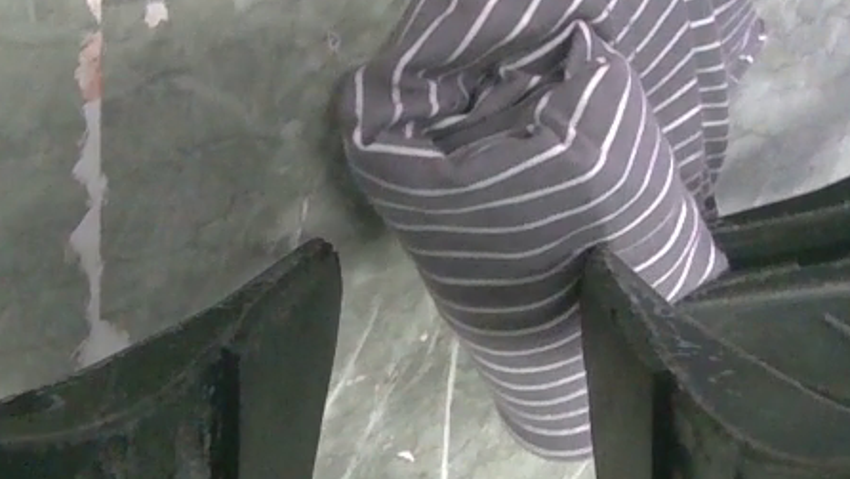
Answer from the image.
Taken left-right from the claw, the grey striped underwear seen at (536, 105) is located 14 mm right.
The approach-axis offset between the TCP and the grey striped underwear seen at (536, 105) is 18 mm.
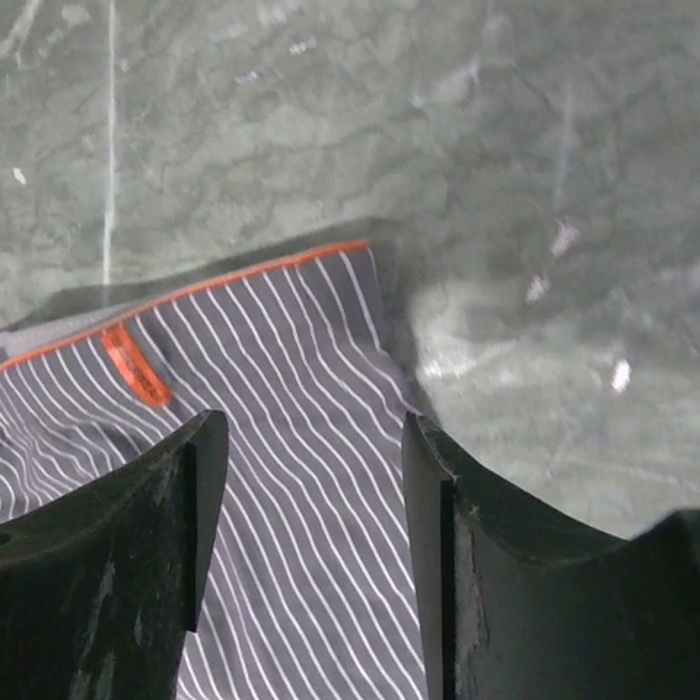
Taken left-right from the claw, the striped cloth seen at (253, 346) is located 21 mm left.
The approach-axis offset between the TCP and the striped cloth seen at (253, 346) is 45 mm.
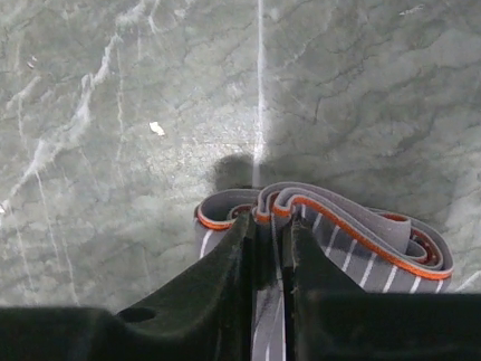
Taken left-right from the claw, the striped underwear seen at (388, 250) is located 36 mm right.
